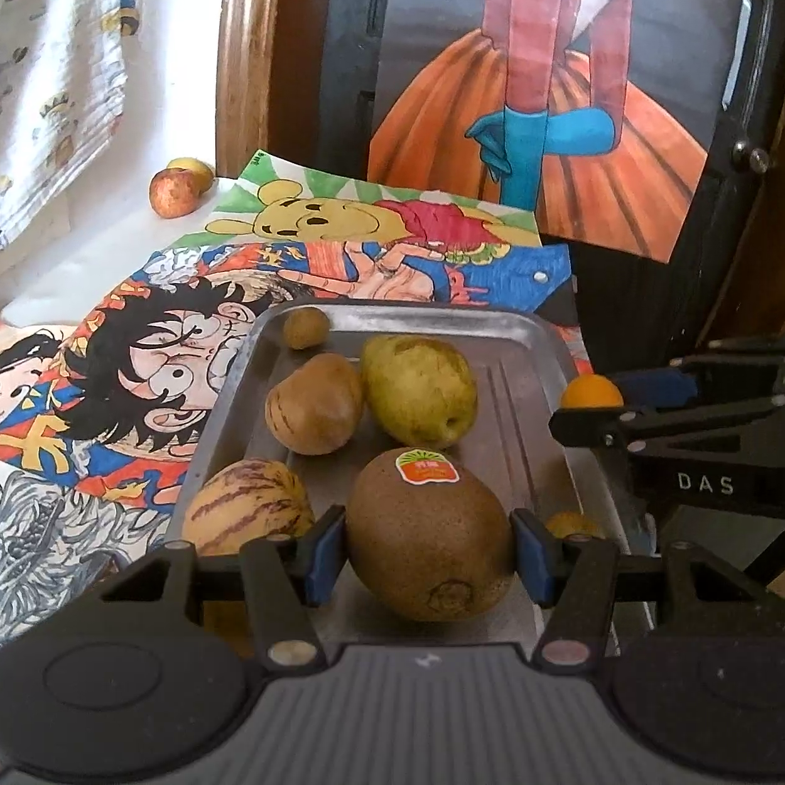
If the robot picked up the brown kiwi, it would carry it to the striped pepino melon by moving it to the left in the frame.
Pushing the tan round fruit seen at <316, 404> to the brown kiwi moves it, in depth from the camera, closer
Vertical direction in the photo, the reddish apple to the tan round fruit seen at <316, 404>: down.
From the camera's view, relative to the yellow fruit seen at <194, 168>, the tan round fruit seen at <316, 404> is on the right.
Distance to the camera of the reddish apple, compared with the metal tray seen at <514, 402>: farther.
Sliding the reddish apple over to the green pear would move it in the image in this vertical direction: down.
For the small brown fruit seen at <306, 327> to end up where the yellow fruit seen at <194, 168> is, the camera-frame move is 21.0 cm left, 24.0 cm up and 18.5 cm forward.
To bring the reddish apple to the horizontal middle of the image, push it to the right.
